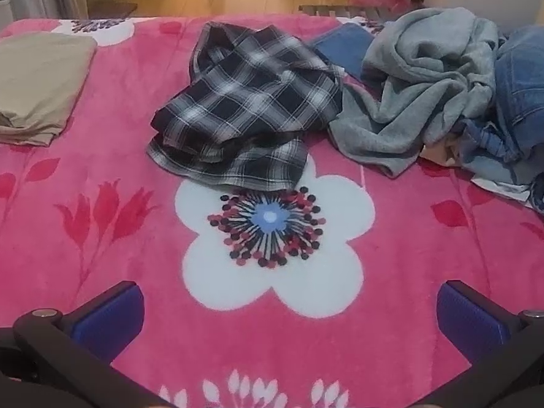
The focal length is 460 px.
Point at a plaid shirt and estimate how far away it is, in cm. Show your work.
Position in the image: (245, 111)
Edges: (189, 80), (306, 146)
Size in pixels = sqrt((306 - 189)^2 + (146 - 80)^2) = 134 px
True size: about 17.5 cm
Distance = focal length * true size / size in pixels = 460 * 17.5 / 134 = 60.1 cm
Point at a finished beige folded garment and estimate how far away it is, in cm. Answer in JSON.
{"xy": [21, 90], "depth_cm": 61.2}
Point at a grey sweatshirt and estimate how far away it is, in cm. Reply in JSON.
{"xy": [419, 87], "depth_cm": 60.0}
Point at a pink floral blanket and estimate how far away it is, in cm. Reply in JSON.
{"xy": [51, 246], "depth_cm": 46.9}
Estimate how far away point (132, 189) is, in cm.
53.9
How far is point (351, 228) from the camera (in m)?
0.514
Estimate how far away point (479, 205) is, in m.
0.548
